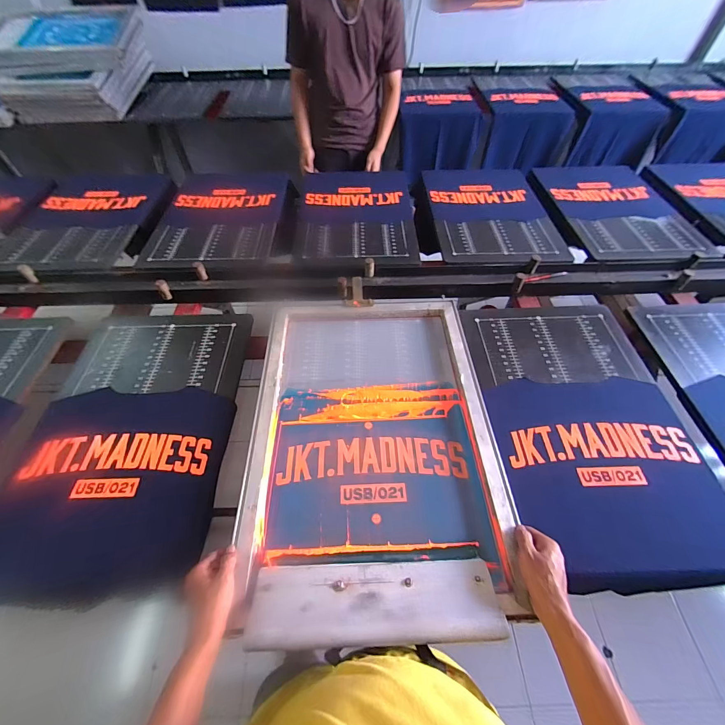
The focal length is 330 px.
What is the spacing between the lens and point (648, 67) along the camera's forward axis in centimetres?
179.6

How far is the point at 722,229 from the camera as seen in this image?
3.485 feet

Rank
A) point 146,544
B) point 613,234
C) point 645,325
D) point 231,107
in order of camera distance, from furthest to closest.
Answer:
point 231,107 → point 613,234 → point 645,325 → point 146,544

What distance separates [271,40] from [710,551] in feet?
8.49

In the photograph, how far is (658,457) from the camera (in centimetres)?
62.8

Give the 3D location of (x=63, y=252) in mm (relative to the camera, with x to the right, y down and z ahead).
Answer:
(-938, -344, 1032)

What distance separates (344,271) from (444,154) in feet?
3.77

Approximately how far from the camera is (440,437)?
651mm

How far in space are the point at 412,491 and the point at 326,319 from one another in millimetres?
455

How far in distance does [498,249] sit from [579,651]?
3.088ft

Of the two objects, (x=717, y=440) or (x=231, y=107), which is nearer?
(x=717, y=440)

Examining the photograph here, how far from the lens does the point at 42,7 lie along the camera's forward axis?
5.384ft

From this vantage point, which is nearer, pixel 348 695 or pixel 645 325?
pixel 348 695

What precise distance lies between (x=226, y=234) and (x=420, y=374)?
80.1 centimetres

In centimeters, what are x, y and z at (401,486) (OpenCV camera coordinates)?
(7.1, 22.4, 59.5)

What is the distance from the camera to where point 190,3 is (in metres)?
1.67

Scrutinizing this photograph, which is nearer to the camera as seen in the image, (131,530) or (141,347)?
(131,530)

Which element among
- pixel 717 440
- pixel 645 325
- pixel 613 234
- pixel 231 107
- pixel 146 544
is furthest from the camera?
pixel 231 107

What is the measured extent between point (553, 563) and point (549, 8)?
250.8 cm

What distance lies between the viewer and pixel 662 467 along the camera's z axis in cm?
61.9

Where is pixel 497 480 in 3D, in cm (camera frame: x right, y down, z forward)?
(23.6, 20.7, 57.5)

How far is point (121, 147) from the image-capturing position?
1.98 meters

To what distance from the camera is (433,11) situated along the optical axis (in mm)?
1685
